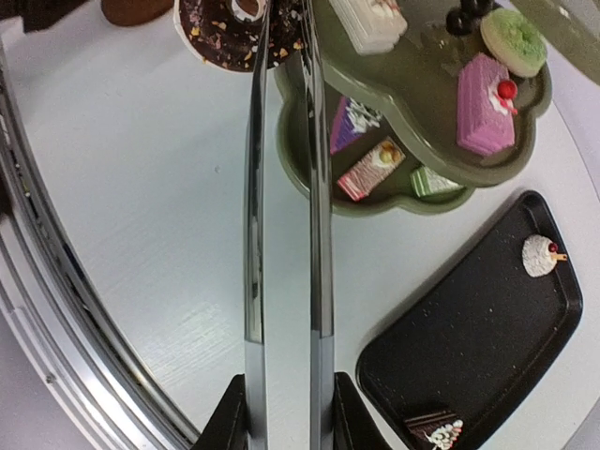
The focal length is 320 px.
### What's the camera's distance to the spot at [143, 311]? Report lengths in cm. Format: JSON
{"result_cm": 29.0}

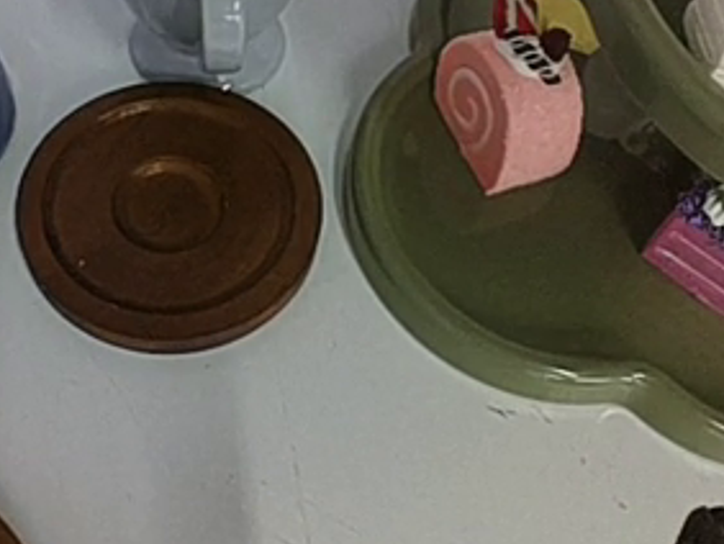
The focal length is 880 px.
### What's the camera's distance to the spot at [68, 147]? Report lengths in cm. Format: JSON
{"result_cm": 30.6}

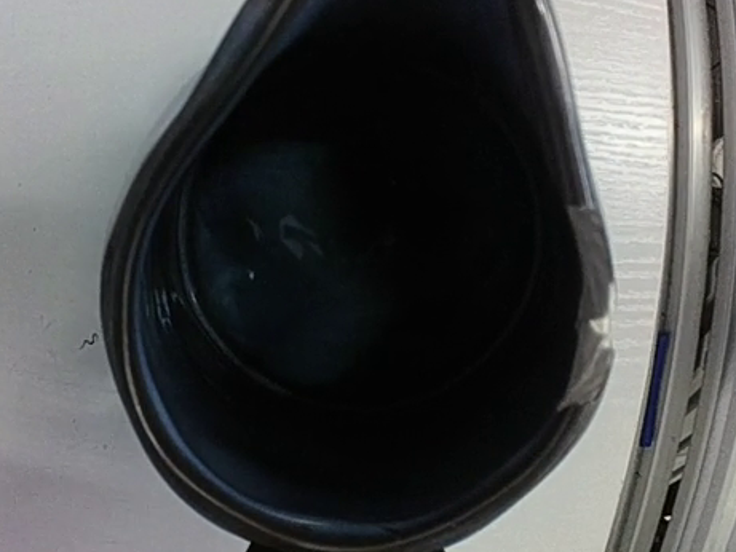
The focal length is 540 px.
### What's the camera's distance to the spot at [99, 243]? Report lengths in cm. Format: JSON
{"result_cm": 14.8}

